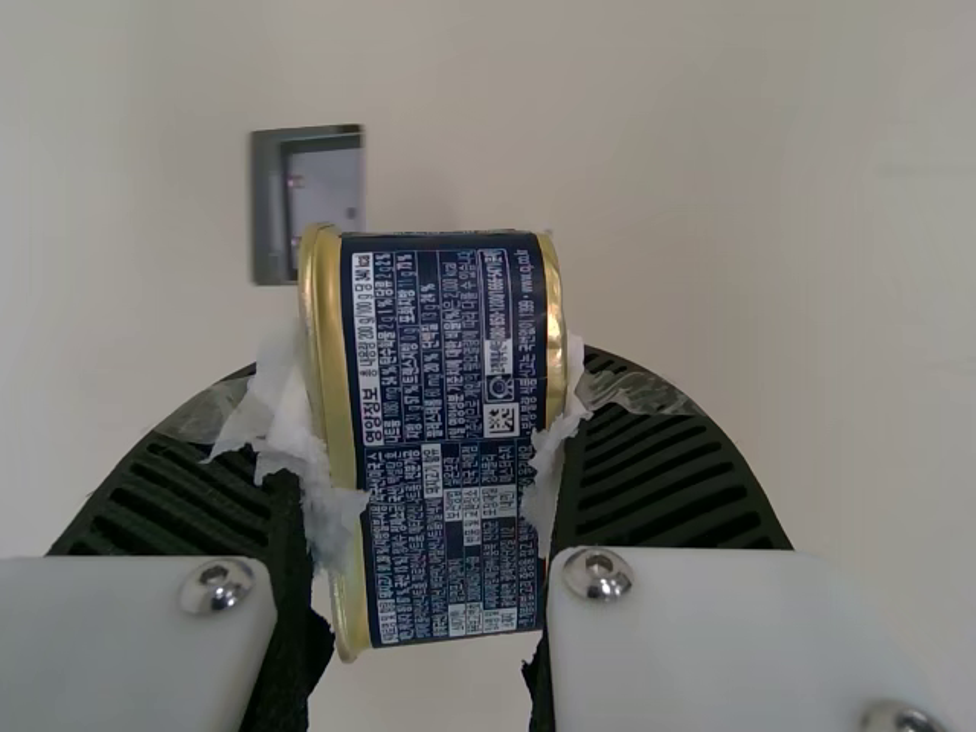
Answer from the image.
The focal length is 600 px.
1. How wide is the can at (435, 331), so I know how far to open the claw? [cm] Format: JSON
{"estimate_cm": 4.1}
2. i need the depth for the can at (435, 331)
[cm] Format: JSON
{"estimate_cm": 10.6}
